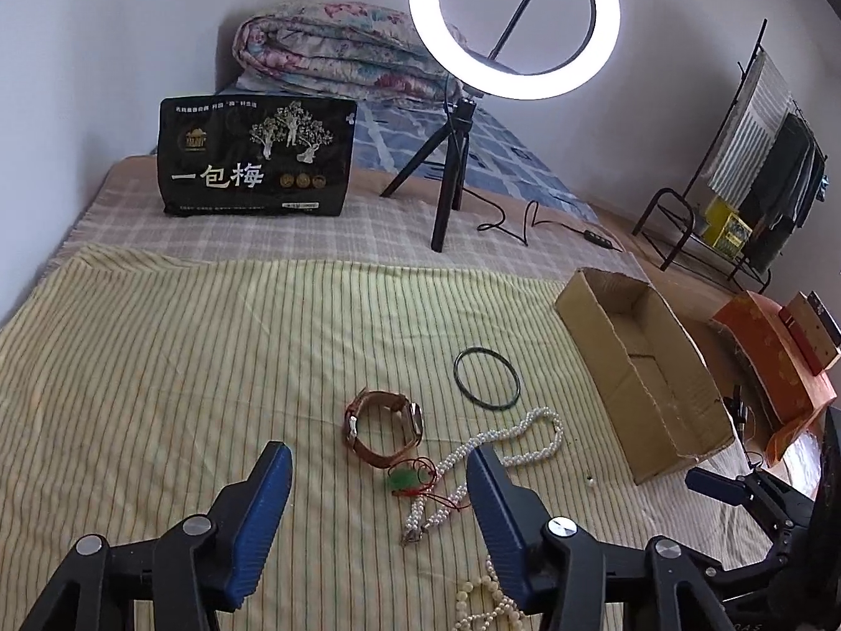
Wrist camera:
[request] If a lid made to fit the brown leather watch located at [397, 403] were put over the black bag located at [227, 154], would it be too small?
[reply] yes
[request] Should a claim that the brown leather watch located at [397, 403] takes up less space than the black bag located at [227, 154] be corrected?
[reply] no
